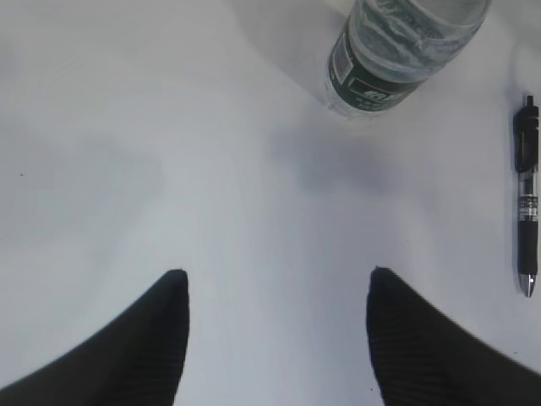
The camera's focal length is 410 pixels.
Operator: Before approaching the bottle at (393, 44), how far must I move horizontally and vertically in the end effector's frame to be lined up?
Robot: 5.4 cm to the right, 6.6 cm up.
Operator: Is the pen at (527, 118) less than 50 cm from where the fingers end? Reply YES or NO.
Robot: YES.
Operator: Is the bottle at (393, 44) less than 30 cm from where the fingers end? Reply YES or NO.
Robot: YES.
